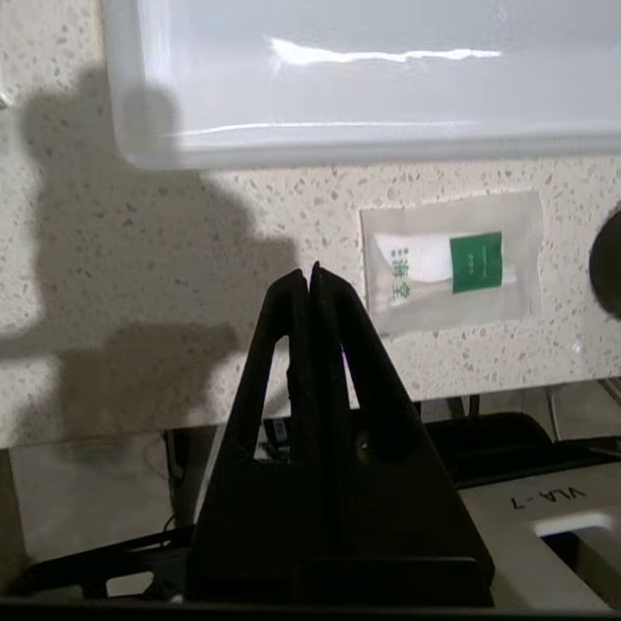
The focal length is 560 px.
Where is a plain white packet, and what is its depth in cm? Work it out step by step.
Pixel: (417, 304)
Edge pixels: (447, 201), (462, 324)
Apparent span = sqrt((462 - 447)**2 + (324 - 201)**2) = 124 px
Physical span ~ 6.4 cm
Depth = focal length * physical span / apparent span = 560 * 6.4 / 124 = 28.9 cm
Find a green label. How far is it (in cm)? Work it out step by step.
Pixel: (474, 251)
Edge pixels: (475, 235), (478, 288)
Apparent span = sqrt((478 - 475)**2 + (288 - 235)**2) = 53 px
Physical span ~ 2.7 cm
Depth = focal length * physical span / apparent span = 560 * 2.7 / 53 = 28.5 cm
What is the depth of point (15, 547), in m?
1.24
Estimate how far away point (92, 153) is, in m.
0.25
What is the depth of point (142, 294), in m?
0.27
